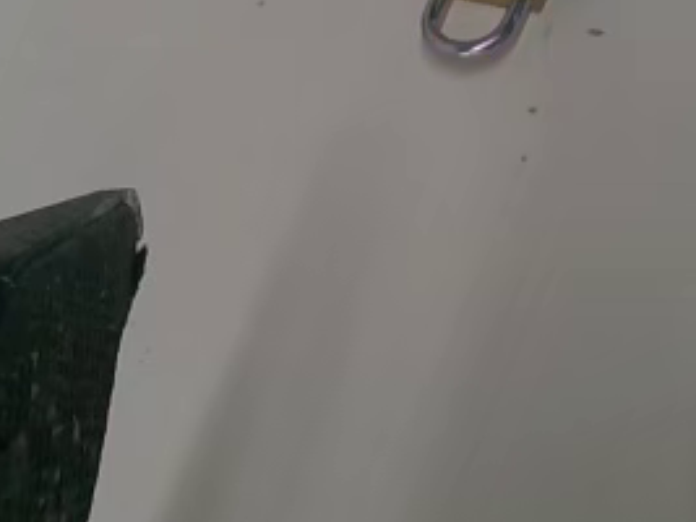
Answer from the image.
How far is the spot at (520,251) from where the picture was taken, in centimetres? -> 17.4
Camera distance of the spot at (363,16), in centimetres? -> 20.6
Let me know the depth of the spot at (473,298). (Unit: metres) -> 0.172
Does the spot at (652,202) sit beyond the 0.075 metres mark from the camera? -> Yes.
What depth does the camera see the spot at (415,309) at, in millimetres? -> 174
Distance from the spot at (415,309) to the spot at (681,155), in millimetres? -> 53
